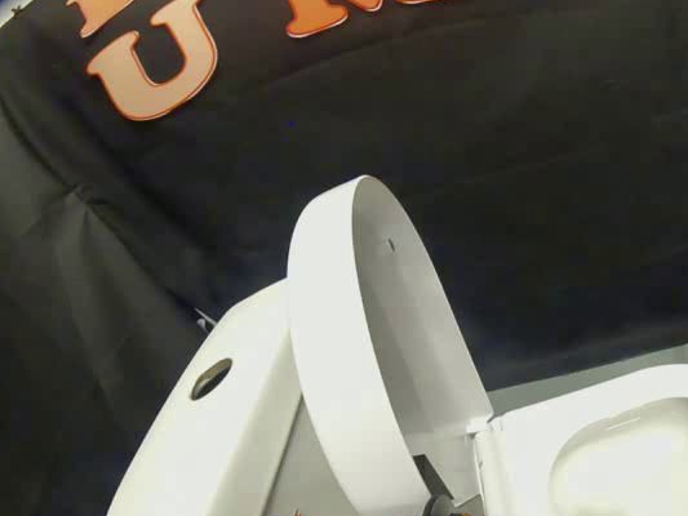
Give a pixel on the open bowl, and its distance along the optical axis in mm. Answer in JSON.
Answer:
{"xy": [649, 474], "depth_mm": 444}

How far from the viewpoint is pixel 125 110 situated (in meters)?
0.905

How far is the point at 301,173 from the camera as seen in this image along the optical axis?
37.50 inches

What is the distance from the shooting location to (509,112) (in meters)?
0.805

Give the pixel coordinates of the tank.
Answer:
(204,454)

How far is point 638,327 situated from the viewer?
39.15 inches

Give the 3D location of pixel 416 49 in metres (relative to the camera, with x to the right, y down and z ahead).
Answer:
(0.114, -0.507, 0.772)

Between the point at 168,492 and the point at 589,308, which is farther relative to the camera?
the point at 589,308

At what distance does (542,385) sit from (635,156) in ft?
2.500

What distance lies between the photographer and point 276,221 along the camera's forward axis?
1026mm

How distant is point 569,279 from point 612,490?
2.092 ft

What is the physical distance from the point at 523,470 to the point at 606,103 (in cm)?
85.5

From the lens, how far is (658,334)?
38.11 inches

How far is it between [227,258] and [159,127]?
451mm

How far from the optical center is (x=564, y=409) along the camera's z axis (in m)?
0.482

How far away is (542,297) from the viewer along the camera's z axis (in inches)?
39.71

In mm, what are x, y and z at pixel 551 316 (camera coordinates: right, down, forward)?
(556, 165, 1030)

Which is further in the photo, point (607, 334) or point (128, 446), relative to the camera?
point (607, 334)
